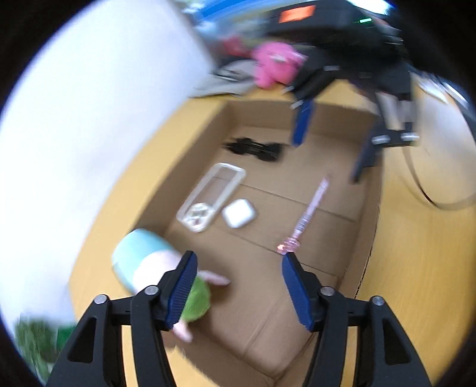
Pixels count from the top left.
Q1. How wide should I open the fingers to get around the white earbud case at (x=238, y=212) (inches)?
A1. The white earbud case at (x=238, y=212): about 2.1in.

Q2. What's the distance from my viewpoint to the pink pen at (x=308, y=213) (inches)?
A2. Around 10.6in.

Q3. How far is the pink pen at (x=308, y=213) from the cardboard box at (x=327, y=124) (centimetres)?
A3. Roughly 18.9cm in a straight line.

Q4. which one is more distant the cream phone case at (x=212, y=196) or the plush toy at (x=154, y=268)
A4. It would be the cream phone case.

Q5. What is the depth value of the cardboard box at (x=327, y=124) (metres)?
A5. Maybe 0.306m.

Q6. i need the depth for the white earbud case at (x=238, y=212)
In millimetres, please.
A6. Close to 302mm.

